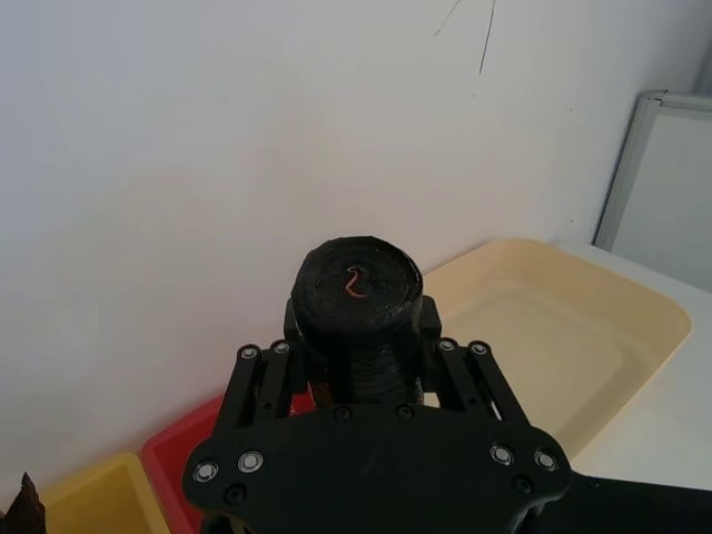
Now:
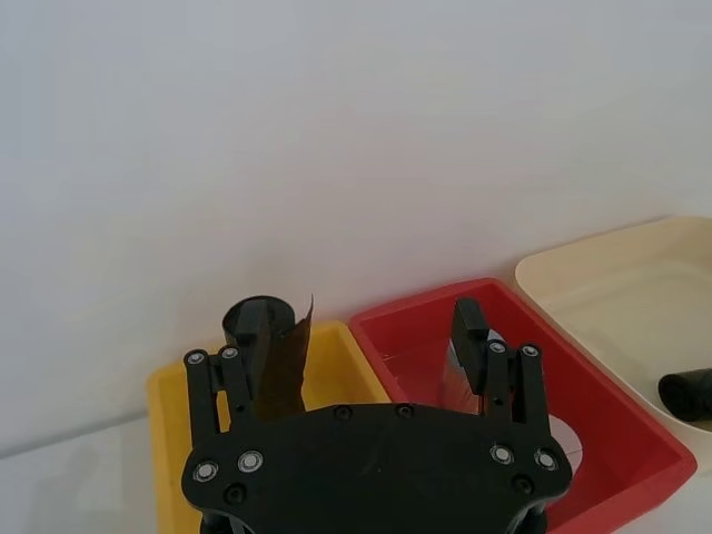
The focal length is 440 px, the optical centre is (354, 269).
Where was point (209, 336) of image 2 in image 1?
out of view
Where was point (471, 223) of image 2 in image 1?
[271, 301]
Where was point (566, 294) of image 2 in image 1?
hidden
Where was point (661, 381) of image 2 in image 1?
hidden
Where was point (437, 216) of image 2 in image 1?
[226, 305]
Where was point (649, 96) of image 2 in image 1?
[430, 142]
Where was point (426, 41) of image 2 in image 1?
[141, 132]
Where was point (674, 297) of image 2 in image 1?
[504, 322]
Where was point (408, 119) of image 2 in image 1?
[148, 217]
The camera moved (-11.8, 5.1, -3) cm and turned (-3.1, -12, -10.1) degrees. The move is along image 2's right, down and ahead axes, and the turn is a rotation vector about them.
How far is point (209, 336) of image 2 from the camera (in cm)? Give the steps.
Same point in image 1: out of view, so can't triangulate
Depth by eye ≈ 40.5 cm
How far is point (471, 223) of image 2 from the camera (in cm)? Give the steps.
Same point in image 1: (271, 301)
Lens distortion: small
Without the rotation = (271, 301) rotated by (3.1, 12, 10.1) degrees = (362, 270)
Shift in x = 362 - 471 = -109 px
Pixels from centre = 362 - 354 = 8 px
Depth = (focal length · move right - pixels from centre · move ahead) / shift = (440 · (-11.8) - 8 · (-3)) / (-109) = (-5192 - (-24)) / (-109) = -5168 / (-109) = 47.4 cm
